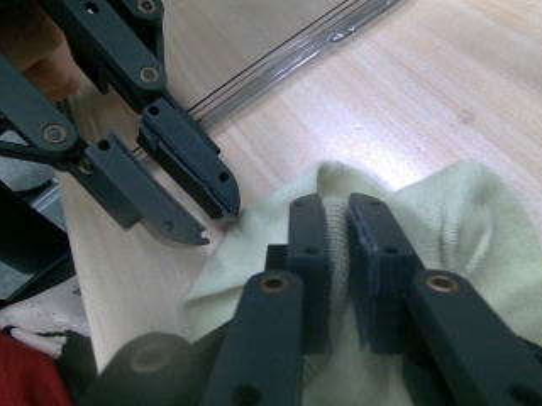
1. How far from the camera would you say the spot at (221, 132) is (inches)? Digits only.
6.2
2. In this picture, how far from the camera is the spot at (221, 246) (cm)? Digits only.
12.8
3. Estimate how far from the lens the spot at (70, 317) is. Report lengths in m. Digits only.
0.243
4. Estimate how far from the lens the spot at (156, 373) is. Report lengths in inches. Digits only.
2.1
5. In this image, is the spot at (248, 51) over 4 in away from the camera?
Yes.
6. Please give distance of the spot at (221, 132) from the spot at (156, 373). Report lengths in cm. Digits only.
11.9
